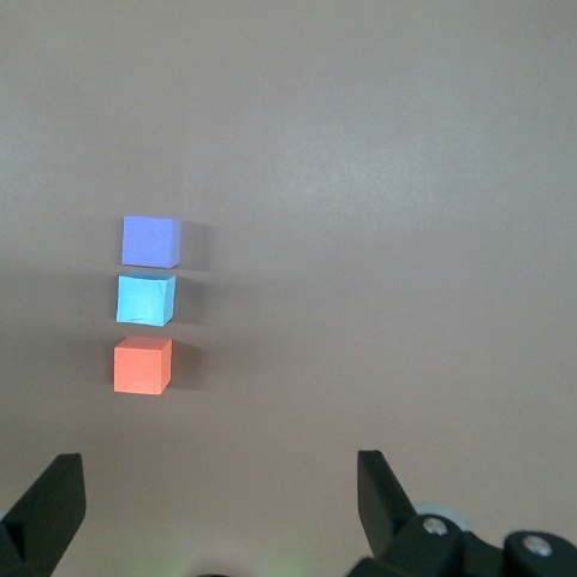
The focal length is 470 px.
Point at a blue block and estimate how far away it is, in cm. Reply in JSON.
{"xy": [146, 295], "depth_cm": 58.1}
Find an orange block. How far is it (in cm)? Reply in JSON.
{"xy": [143, 357], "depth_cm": 59.7}
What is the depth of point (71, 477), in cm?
13.9
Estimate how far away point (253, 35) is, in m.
0.581
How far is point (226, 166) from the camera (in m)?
0.610
